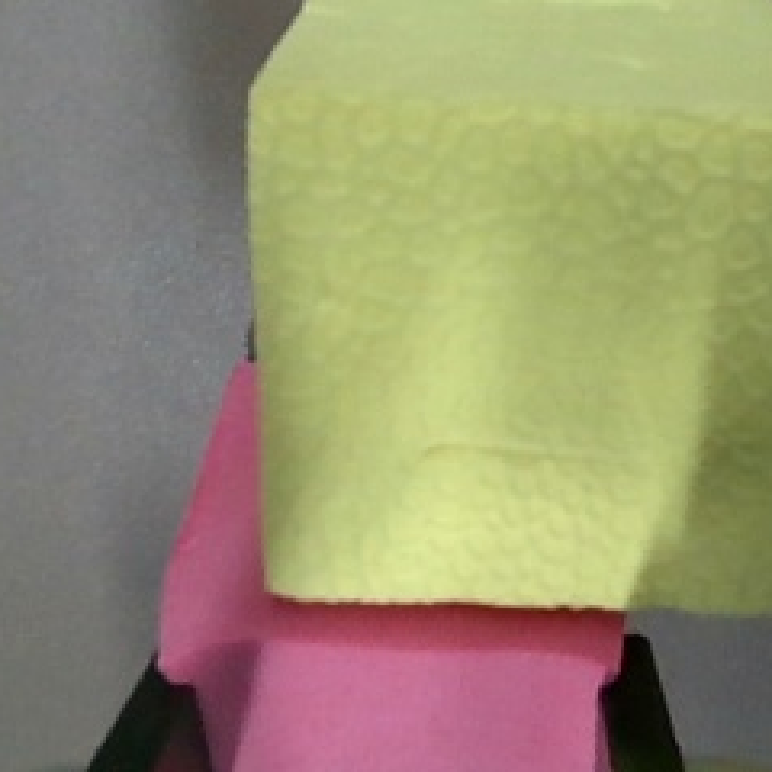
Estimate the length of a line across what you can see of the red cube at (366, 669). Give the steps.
Real size ≈ 5.1 cm
Edge pixels: (158, 663), (608, 677)
Size in pixels = sqrt((608 - 158)^2 + (677 - 663)^2) = 450 px
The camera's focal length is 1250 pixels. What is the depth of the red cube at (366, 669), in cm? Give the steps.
Distance = focal length * real size / size in pixels = 1250 * 5.1 / 450 = 14.2 cm
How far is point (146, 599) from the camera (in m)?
0.216
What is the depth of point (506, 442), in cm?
12.8
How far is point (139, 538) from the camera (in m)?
0.211
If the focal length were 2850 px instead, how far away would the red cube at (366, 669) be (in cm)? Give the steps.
Distance = focal length * real size / size in pixels = 2850 * 5.1 / 450 = 32.3 cm
